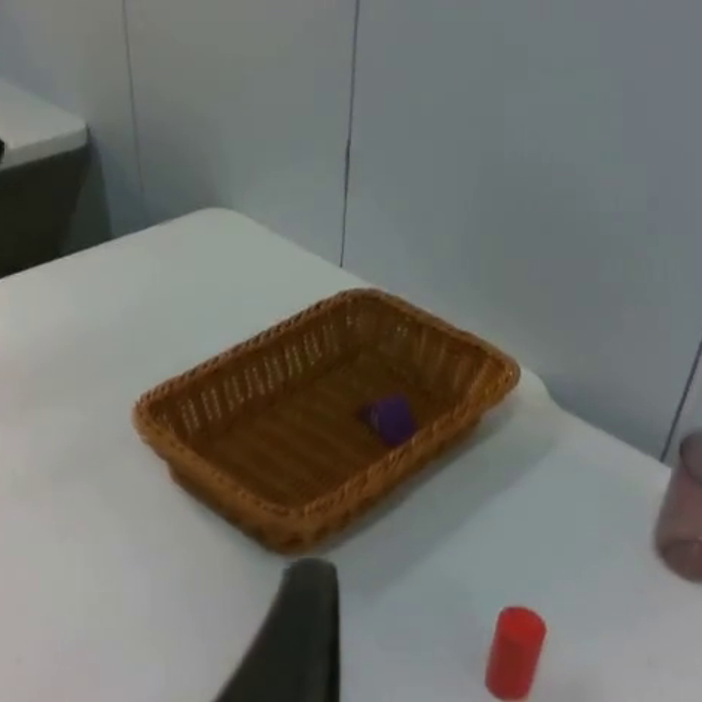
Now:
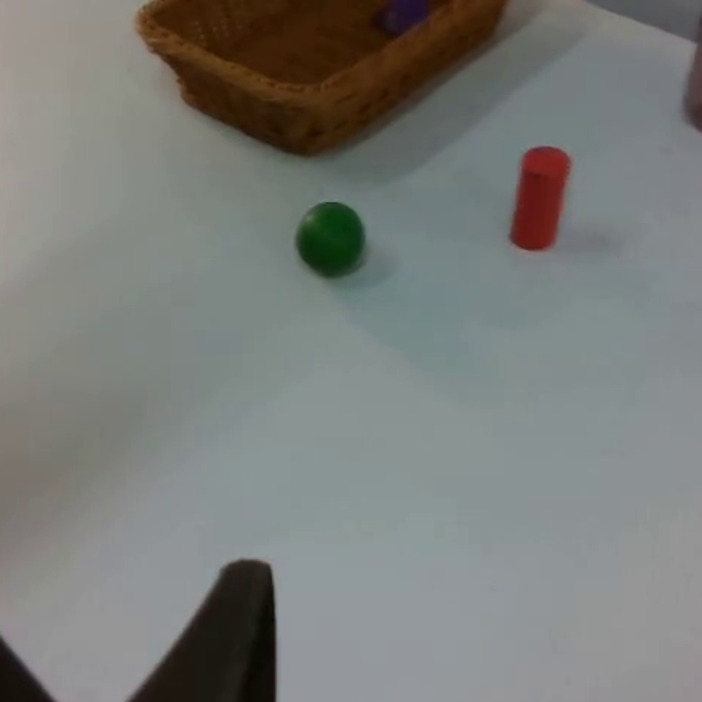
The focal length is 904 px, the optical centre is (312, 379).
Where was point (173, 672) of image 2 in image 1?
on the gripper
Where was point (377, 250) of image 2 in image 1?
[349, 686]
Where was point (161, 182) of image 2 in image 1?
[138, 577]
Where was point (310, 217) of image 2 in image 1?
hidden
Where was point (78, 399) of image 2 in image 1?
out of view
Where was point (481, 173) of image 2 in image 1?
[456, 597]
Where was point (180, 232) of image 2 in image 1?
[150, 644]
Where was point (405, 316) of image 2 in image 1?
out of view
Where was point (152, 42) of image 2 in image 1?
[146, 439]
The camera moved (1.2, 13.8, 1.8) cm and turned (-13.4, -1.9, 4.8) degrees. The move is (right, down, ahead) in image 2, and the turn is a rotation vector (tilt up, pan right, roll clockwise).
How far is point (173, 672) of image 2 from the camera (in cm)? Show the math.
Match in image 1: it moves with the camera, so can't triangulate
Depth ≈ 8.7 cm
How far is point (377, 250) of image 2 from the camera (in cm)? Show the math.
Match in image 1: (349, 686)
Lens distortion: small
Without the rotation = (349, 686) rotated by (13.4, 1.9, -4.8) degrees = (392, 459)
Disparity in y = 459 - 250 = 209 px
Pixels from centre = 459 - 379 = 80 px
Depth = (focal length · move down - pixels from centre · move ahead) / disparity = (904 · 13.8 - 80 · 1.8) / 209 = (12475.2 - 144) / 209 = 12331.2 / 209 = 59.0 cm
